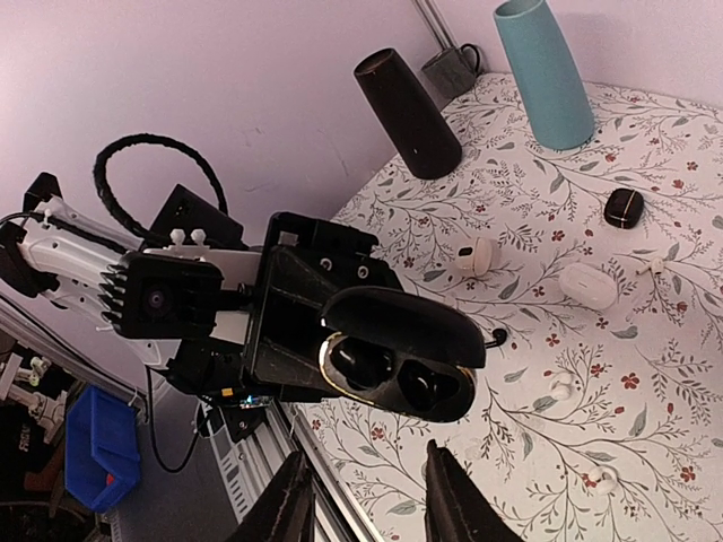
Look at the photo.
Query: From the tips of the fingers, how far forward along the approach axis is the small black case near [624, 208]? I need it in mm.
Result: The small black case near [624, 208]: 292 millimetres.
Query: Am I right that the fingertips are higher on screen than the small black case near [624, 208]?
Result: No.
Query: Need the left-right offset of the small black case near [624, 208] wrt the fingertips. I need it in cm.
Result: Estimate: 29.3 centimetres to the right.
